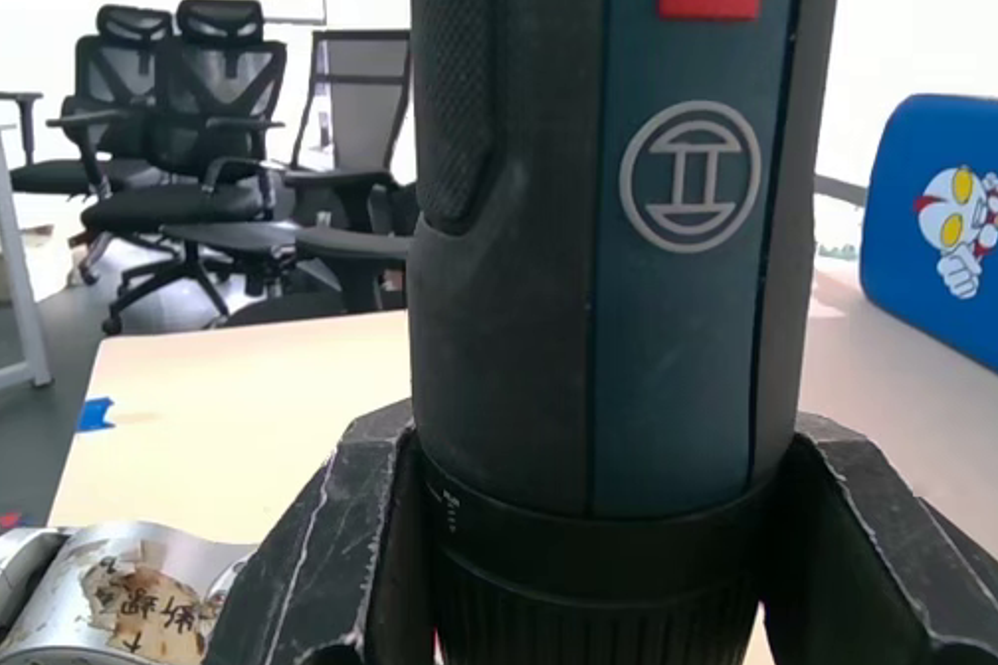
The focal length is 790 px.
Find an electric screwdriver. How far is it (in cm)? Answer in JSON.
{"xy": [622, 20], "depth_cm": 5.6}
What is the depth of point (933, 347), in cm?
61.4
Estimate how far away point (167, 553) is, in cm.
22.4
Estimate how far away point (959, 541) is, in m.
0.06
